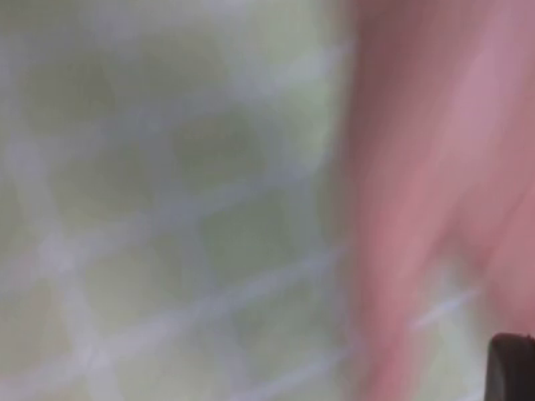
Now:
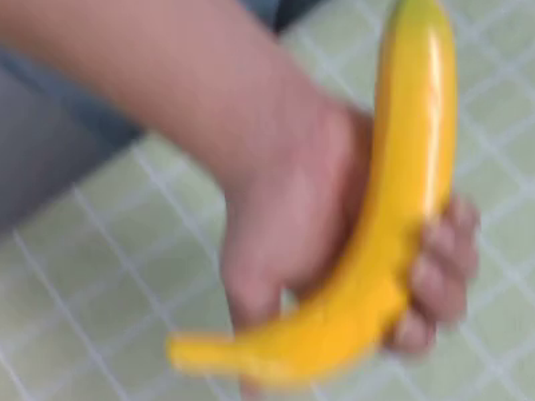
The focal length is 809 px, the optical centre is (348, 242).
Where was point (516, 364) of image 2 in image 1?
out of view
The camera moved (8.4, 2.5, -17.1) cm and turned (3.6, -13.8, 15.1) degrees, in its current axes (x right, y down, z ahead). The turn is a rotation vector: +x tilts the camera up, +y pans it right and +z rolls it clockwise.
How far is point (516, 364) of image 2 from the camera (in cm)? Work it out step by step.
Match in image 1: out of view, so can't triangulate
Estimated depth ≈ 50.5 cm
